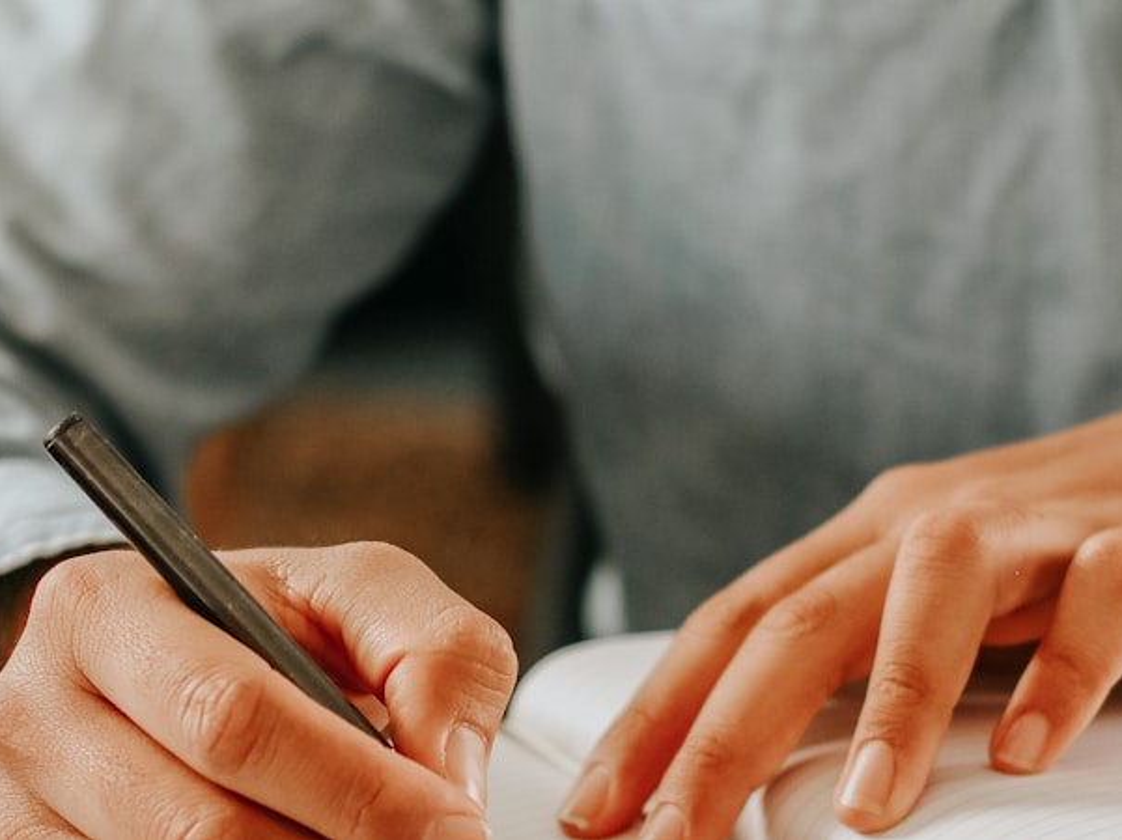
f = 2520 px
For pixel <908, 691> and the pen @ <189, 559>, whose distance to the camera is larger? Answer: pixel <908, 691>
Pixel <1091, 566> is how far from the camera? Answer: 66 centimetres
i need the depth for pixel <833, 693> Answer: 66 centimetres
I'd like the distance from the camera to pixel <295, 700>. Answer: 51 centimetres
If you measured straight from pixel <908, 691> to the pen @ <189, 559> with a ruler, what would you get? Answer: 19 centimetres
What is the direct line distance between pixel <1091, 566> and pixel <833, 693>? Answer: 8 centimetres
